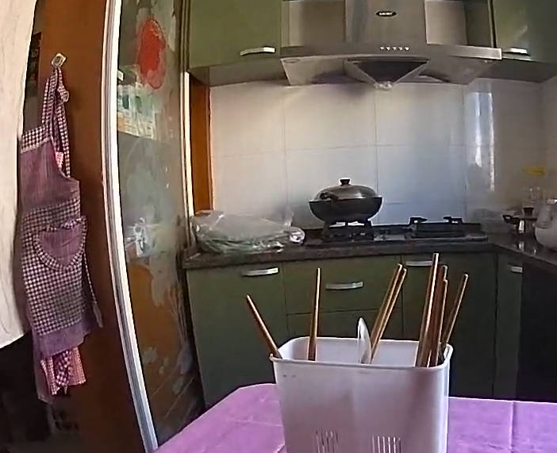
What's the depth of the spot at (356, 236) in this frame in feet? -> roughly 6.9 ft
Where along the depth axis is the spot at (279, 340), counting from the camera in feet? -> roughly 6.5 ft
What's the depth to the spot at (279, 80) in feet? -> roughly 8.1 ft
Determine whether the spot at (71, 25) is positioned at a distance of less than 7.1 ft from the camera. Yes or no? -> yes
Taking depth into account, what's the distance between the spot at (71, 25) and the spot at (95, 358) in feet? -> roughly 3.6 ft
